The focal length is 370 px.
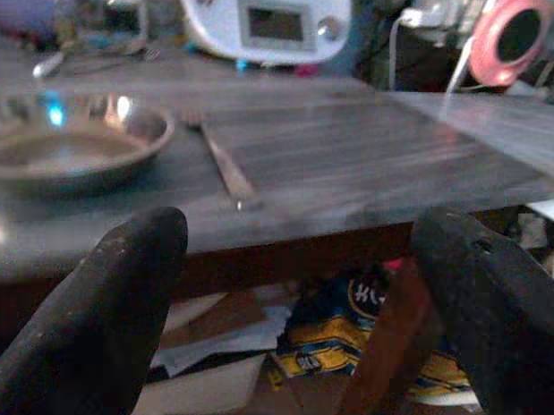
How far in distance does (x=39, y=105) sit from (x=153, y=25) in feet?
1.440

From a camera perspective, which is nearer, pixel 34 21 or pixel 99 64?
pixel 99 64

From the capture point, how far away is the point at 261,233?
0.678 ft

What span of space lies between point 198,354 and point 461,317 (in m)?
0.593

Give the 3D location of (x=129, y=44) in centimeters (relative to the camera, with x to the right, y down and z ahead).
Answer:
(-21.0, -23.3, 51.0)

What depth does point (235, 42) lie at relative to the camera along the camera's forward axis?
512mm

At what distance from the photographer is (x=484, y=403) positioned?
0.070 metres

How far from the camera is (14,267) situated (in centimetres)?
16.6

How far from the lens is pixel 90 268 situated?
6.6 cm

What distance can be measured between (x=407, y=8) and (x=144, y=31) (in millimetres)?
497

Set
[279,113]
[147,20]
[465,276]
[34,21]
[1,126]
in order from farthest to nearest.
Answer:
[147,20] → [34,21] → [279,113] → [1,126] → [465,276]

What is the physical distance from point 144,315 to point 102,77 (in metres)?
0.403

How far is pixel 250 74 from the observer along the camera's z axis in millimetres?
474

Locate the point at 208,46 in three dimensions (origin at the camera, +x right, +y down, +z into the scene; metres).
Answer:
(-0.098, -0.232, 0.515)

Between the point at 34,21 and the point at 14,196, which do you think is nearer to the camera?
the point at 14,196

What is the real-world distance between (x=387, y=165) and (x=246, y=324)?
442 mm

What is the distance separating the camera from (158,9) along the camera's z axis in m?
0.611

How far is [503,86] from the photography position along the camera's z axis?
0.649 m

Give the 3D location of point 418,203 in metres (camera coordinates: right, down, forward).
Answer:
(0.096, -0.003, 0.245)

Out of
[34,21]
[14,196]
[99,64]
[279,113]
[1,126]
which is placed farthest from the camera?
[34,21]

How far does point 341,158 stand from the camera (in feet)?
0.954

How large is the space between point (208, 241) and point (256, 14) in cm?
44.8

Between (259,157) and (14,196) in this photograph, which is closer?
(14,196)
